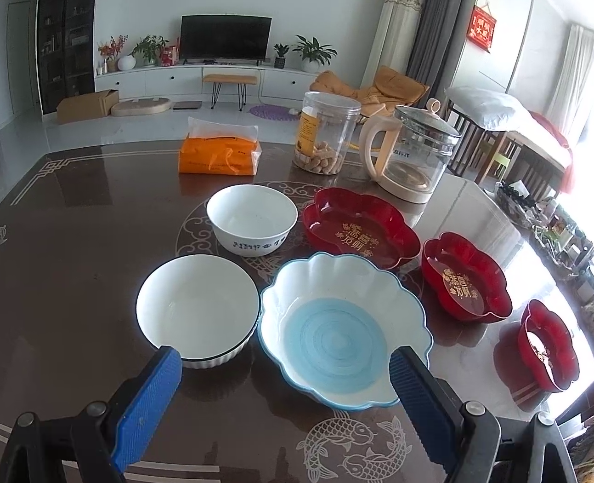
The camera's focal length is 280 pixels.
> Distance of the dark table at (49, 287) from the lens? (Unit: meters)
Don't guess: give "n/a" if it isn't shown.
0.26 m
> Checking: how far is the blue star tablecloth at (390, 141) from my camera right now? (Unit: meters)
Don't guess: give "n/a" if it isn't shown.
n/a
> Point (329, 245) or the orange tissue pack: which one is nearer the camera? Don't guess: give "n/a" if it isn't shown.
point (329, 245)
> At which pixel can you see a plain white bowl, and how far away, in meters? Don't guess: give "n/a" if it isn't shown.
(197, 307), 0.26 m
